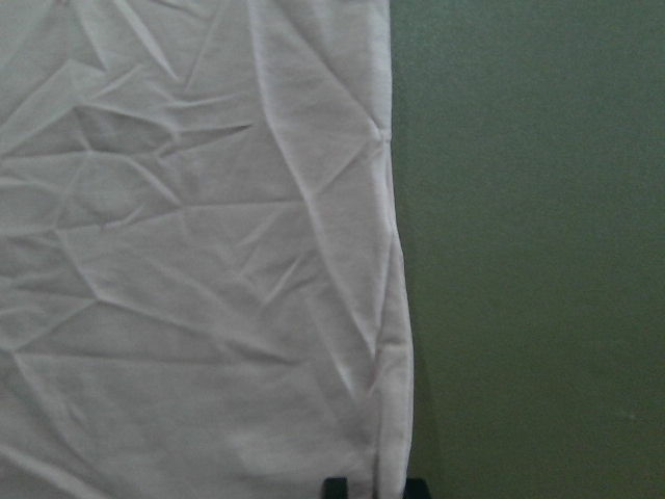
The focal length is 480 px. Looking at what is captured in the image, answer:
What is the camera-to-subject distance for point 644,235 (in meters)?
0.159

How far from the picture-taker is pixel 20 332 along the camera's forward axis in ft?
0.519

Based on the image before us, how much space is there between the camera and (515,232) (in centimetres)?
16.0

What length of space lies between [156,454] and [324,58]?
143 mm

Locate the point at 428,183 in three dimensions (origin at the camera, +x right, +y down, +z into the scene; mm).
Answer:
(32, -22, 162)

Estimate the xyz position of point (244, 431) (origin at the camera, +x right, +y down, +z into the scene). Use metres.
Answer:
(-0.028, 0.059, 0.154)

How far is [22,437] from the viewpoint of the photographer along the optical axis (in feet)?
0.506

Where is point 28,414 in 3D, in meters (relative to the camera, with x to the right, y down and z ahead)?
(-0.099, 0.054, 0.155)

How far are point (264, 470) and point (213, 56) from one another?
0.140 meters

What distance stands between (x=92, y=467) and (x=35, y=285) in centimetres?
6.2

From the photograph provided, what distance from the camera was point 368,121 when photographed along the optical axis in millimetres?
165

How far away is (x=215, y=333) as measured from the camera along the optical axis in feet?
0.517

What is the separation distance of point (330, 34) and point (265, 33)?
2.3 centimetres

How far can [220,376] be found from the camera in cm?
15.6

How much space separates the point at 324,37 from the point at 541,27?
7.6 cm

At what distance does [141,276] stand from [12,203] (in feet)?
0.169

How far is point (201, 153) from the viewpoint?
16.4cm

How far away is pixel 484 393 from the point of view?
154mm
